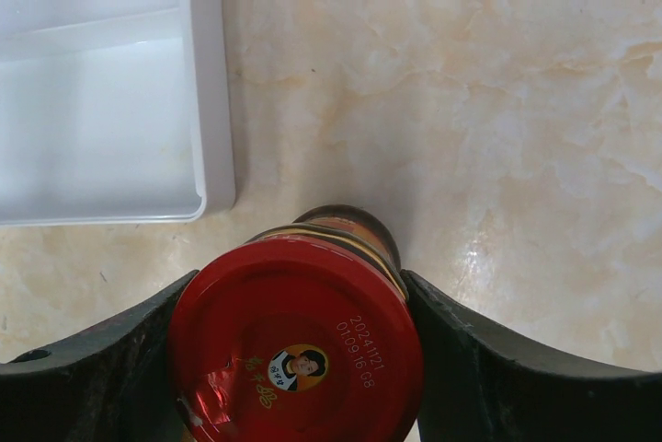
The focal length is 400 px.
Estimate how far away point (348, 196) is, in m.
0.225
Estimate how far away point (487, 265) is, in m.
0.216
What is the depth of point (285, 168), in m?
0.230
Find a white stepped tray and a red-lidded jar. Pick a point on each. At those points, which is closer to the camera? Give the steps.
White stepped tray: pixel (76, 106), depth ≈ 24.6 cm
Red-lidded jar: pixel (295, 350), depth ≈ 9.6 cm
Depths: 9.6 < 24.6
Closer: red-lidded jar
